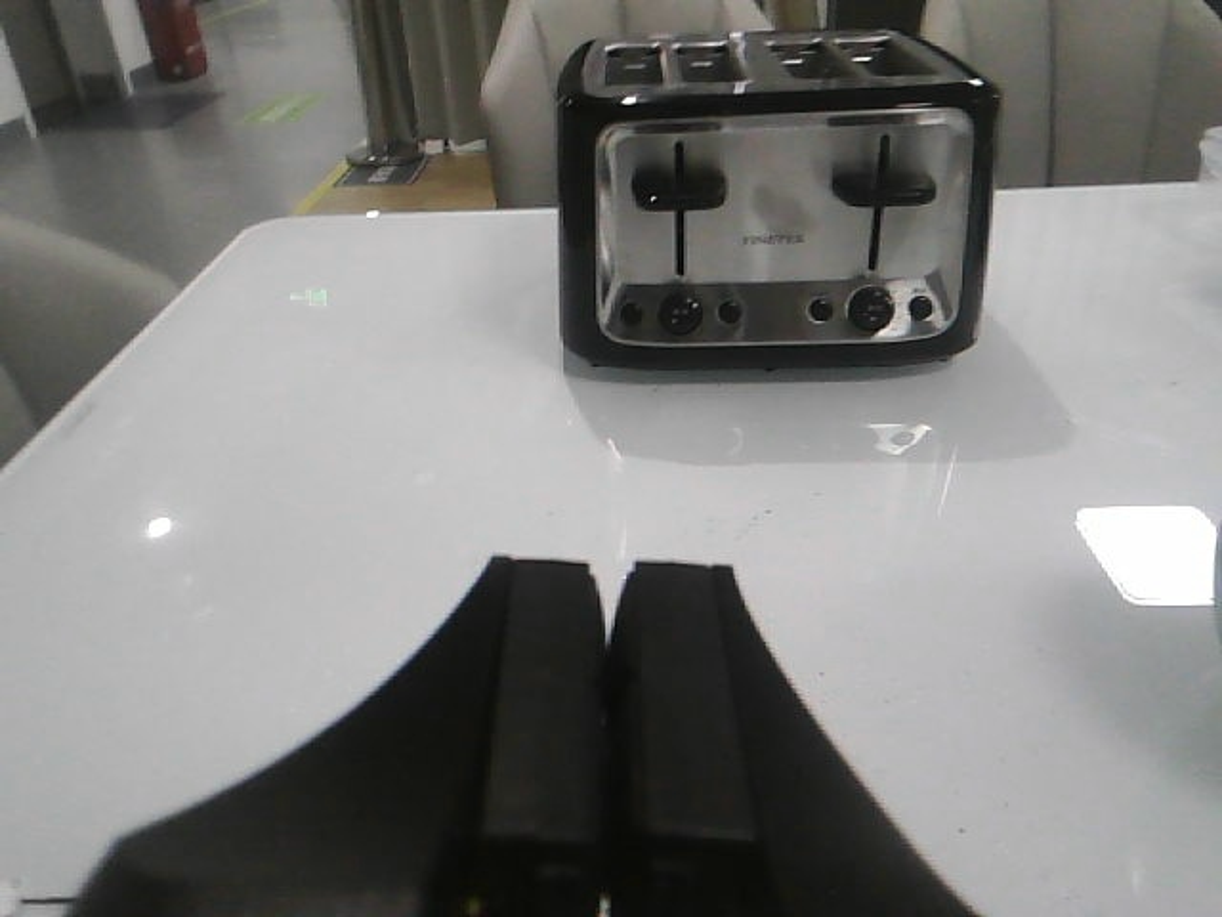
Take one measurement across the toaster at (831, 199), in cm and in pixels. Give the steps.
Real size ~ 24.8 cm
Edge pixels: (560, 199), (990, 199)
Size in pixels = 990 - 560 = 430 px
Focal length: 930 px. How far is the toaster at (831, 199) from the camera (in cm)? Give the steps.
Depth = focal length * real size / size in pixels = 930 * 24.8 / 430 = 53.6 cm
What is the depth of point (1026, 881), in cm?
29.7
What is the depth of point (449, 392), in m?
0.594
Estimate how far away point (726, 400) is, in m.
0.576
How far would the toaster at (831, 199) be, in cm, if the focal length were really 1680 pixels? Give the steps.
Depth = focal length * real size / size in pixels = 1680 * 24.8 / 430 = 96.9 cm
